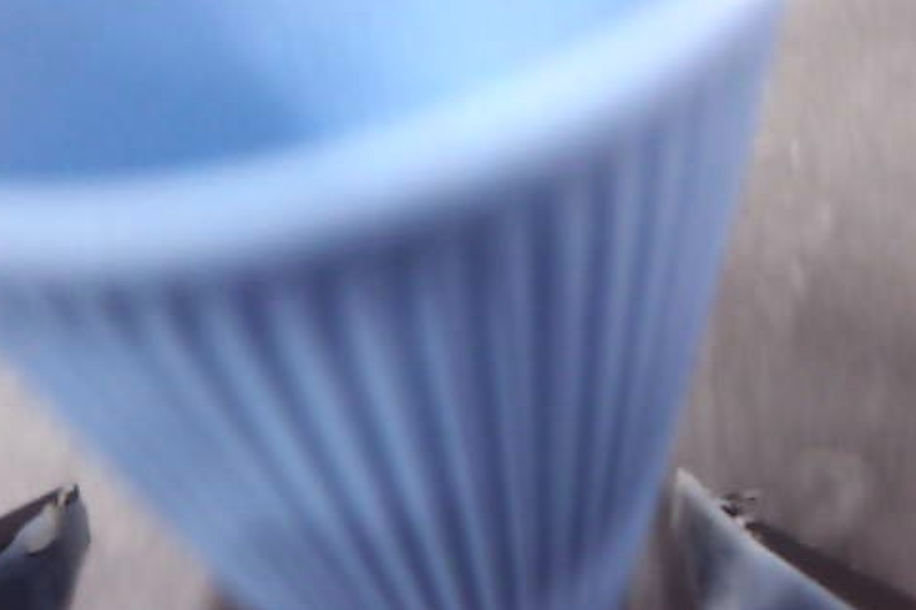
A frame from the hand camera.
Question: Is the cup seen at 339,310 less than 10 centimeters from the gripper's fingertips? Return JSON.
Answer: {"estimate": true}

